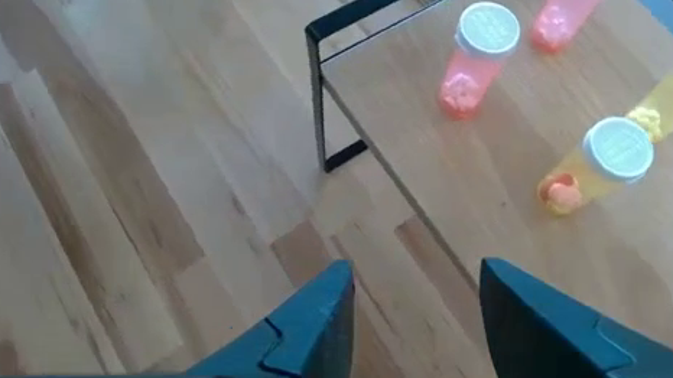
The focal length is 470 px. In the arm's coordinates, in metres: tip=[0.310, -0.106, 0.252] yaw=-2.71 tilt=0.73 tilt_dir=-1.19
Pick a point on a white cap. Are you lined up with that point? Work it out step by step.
White cap: pixel (617, 140)
Where the gripper would land if it went straight down: (379, 345)
Error right in the image ≈ 0.087 m
Error up in the image ≈ 0.068 m
Image right, in the arm's axes = (cos(yaw), sin(yaw)) = (cos(-2.71), sin(-2.71)) = (-0.908, -0.418)
Image up, in the arm's axes = (-sin(yaw), cos(yaw)) = (0.418, -0.908)
Move = error right × image right + error up × image up = 0.087 × (-0.908, -0.418) + 0.068 × (0.418, -0.908) = (-0.051, -0.098) m
Target = tip + move = (0.310, -0.106) + (-0.051, -0.098) = (0.259, -0.204) m
Distance to move = √((-0.051)² + (-0.098)²) = 0.110 m
Lined up (within 0.02 m)? 0.110 ≥ 0.02, so no
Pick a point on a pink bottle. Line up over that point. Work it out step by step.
Pink bottle: pixel (488, 32)
Where the gripper would land if it went straight down: (379, 345)
Error right in the image ≈ 0.038 m
Error up in the image ≈ 0.118 m
Image right, in the arm's axes = (cos(yaw), sin(yaw)) = (cos(-2.71), sin(-2.71)) = (-0.908, -0.418)
Image up, in the arm's axes = (-sin(yaw), cos(yaw)) = (0.418, -0.908)
Move = error right × image right + error up × image up = 0.038 × (-0.908, -0.418) + 0.118 × (0.418, -0.908) = (0.015, -0.123) m
Target = tip + move = (0.310, -0.106) + (0.015, -0.123) = (0.325, -0.229) m
Distance to move = √(0.015² + (-0.123)²) = 0.124 m
Already lined up (within 0.02 m)? 0.124 ≥ 0.02, so no
